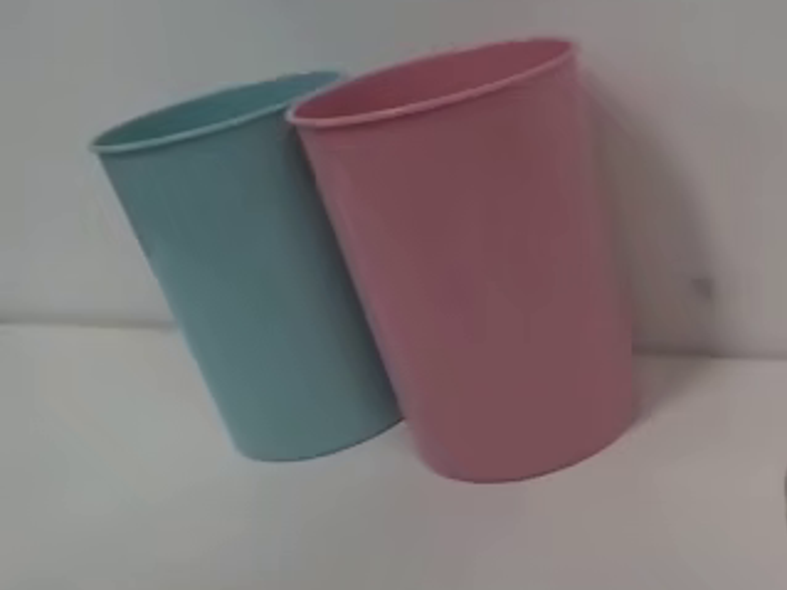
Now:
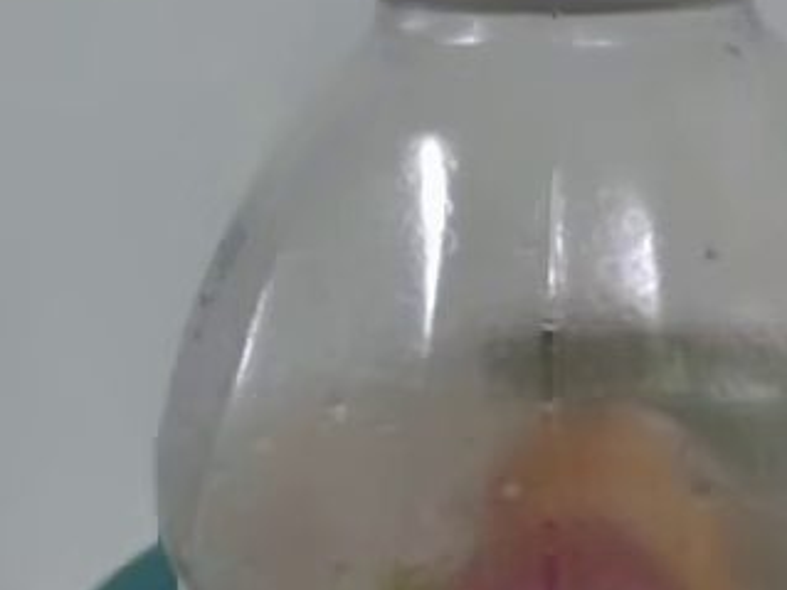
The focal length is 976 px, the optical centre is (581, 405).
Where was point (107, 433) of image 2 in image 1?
[102, 57]
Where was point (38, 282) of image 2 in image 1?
out of view
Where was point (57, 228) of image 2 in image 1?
out of view
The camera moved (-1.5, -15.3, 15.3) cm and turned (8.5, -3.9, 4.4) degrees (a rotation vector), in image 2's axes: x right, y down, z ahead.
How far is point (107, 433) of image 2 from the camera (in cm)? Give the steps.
In image 1: (102, 57)
Lens distortion: too large to triangulate
Depth ~ 68.6 cm
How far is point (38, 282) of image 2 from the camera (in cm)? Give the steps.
In image 1: out of view, so can't triangulate
Depth ~ 64.8 cm
